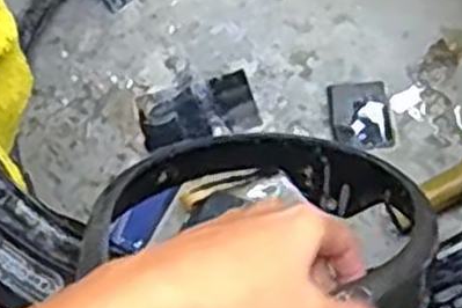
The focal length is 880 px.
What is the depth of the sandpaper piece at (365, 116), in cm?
87.0
